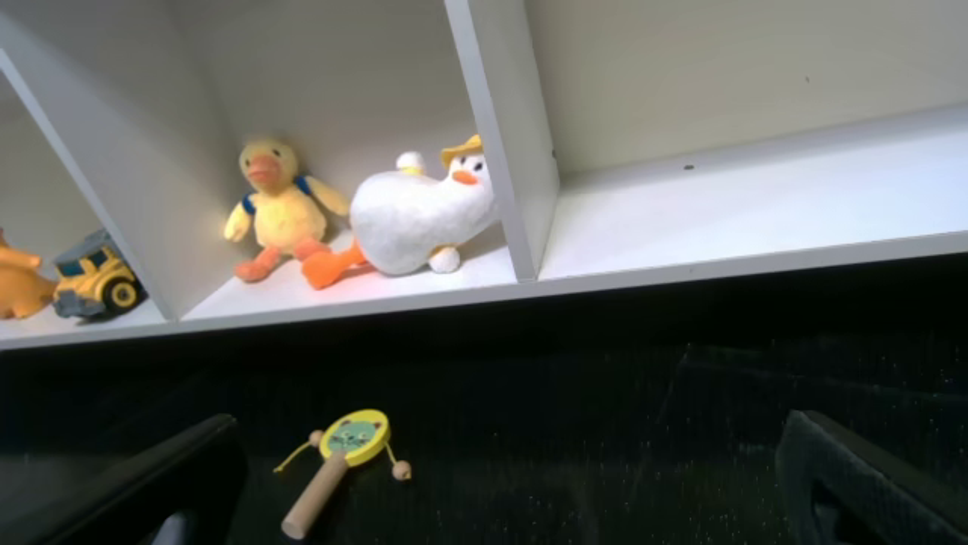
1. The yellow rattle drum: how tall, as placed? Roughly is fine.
Its top is 18 millimeters up.
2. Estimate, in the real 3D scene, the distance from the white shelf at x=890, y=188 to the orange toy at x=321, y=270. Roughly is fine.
Looks like 396 millimeters.
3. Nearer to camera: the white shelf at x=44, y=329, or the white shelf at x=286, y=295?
Pretty sure it's the white shelf at x=286, y=295.
